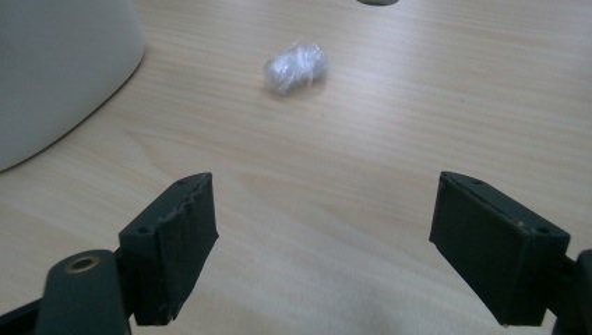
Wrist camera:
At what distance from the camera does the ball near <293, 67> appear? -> 22.1 cm
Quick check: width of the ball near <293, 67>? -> 3.0 cm
